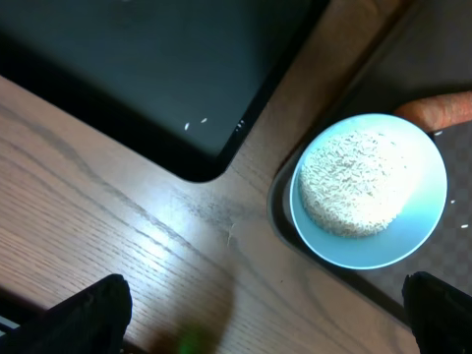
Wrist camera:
[request] Compute the distance between the fingertips and the black tray at pixel (464, 44).
A) 6.2in
B) 11.0in
[reply] B)
[request] Figure out the distance from the fingertips to the bowl at pixel (371, 252).
A) 4.3in
B) 2.4in
C) 7.6in
[reply] C)
